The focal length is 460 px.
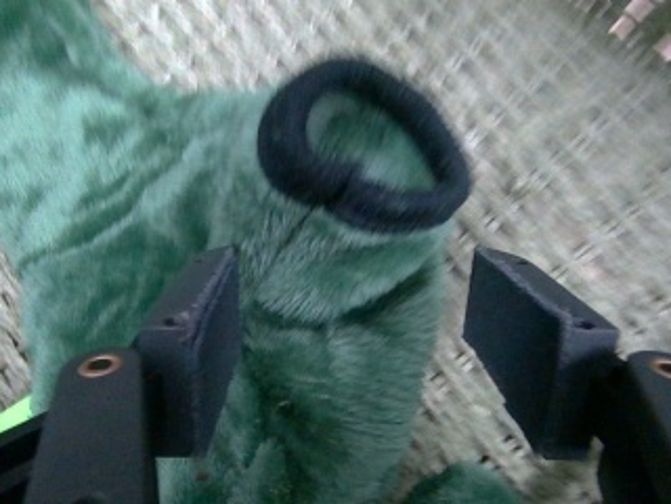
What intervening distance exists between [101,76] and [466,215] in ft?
0.47

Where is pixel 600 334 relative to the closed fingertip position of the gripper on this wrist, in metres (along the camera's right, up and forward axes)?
(0.036, -0.005, -0.043)

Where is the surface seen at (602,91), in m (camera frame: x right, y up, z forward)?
(0.094, 0.056, 0.163)

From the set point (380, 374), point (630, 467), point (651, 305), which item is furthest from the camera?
point (651, 305)

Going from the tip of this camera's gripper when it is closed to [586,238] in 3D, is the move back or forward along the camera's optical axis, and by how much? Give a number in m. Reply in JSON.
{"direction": "forward", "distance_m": 0.044}

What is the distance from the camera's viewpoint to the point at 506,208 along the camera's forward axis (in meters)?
0.16

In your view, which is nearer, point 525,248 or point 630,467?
point 630,467

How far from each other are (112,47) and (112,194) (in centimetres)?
6.4

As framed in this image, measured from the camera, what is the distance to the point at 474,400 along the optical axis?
0.503ft

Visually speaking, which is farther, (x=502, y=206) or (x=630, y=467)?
(x=502, y=206)

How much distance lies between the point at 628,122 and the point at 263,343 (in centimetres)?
14.5

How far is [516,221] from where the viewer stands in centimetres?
16.0

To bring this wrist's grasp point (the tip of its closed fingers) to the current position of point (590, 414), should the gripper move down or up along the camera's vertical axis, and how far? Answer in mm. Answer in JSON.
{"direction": "down", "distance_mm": 18}

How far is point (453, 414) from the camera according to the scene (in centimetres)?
15.3

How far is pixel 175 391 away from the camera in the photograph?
6.9 cm

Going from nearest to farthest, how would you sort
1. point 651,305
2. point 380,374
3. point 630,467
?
point 630,467
point 380,374
point 651,305

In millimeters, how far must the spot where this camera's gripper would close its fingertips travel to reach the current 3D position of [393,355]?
23

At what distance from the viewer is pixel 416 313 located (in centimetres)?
11.2

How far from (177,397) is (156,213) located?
0.09 metres

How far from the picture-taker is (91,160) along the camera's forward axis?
0.16m

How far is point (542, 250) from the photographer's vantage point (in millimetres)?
158

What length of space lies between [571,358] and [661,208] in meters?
0.12

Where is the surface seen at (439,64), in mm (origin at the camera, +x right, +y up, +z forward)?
(38, 69, 169)

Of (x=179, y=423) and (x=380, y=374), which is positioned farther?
(x=380, y=374)

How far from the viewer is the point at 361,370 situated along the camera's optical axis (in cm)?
12.5

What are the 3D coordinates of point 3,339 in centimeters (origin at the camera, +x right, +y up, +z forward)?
(-12.6, -3.3, 16.6)

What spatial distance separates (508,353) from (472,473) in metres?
0.08
